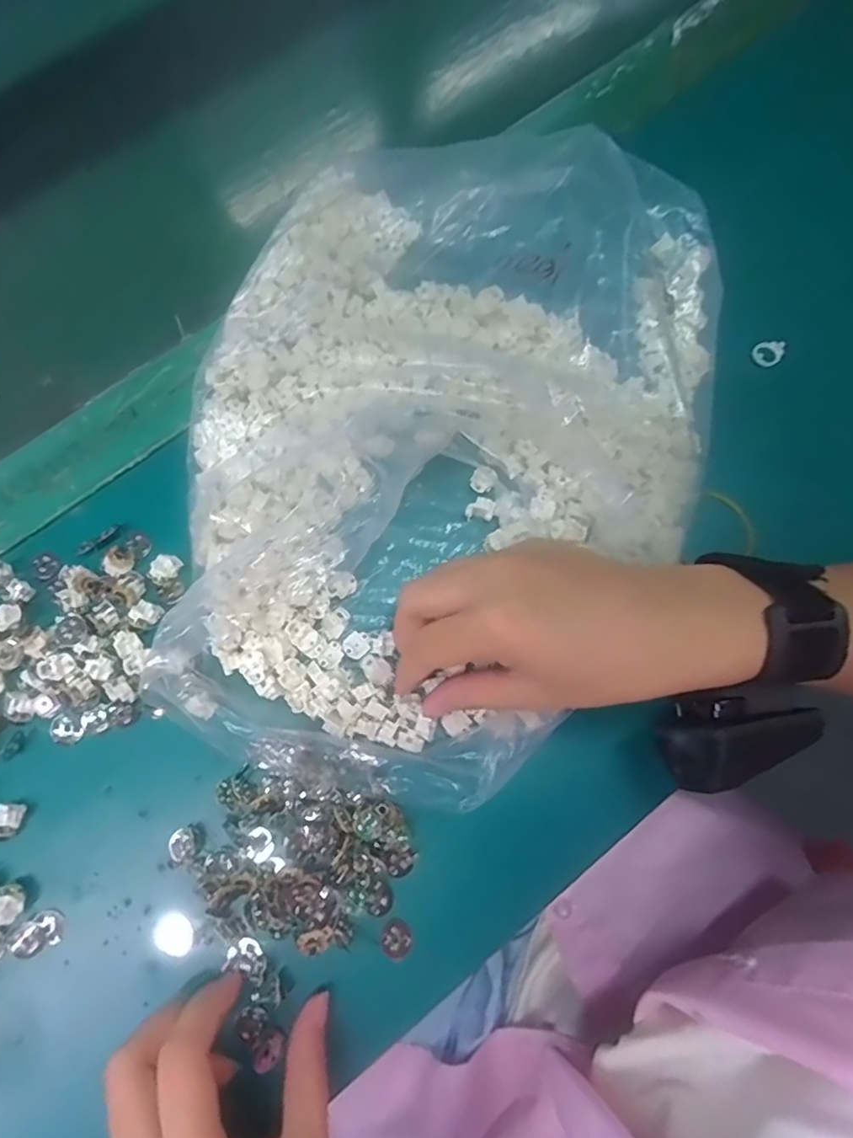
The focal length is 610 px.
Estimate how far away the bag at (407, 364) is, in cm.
30.3
